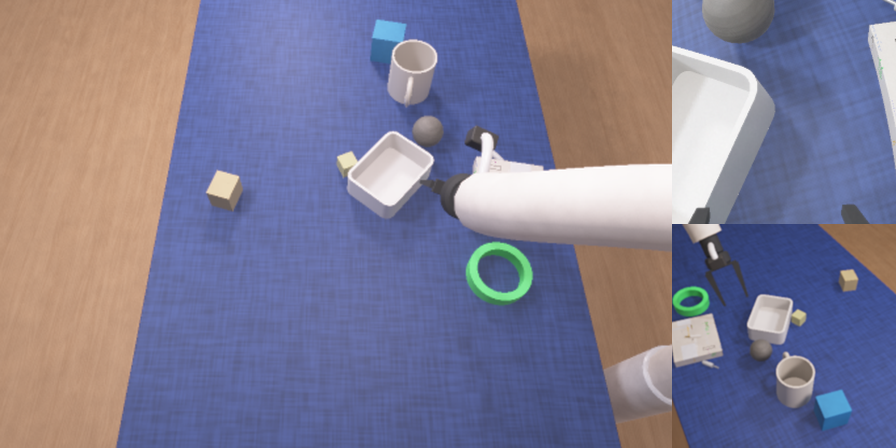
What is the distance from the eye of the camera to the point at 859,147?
18.9 cm

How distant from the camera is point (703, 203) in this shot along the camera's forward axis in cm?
15.2

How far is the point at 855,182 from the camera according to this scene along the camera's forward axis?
0.183 m

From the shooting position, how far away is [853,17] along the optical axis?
0.713 ft

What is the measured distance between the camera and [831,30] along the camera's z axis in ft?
0.715

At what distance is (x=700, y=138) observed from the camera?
0.212 meters

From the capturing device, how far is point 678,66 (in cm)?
22.2
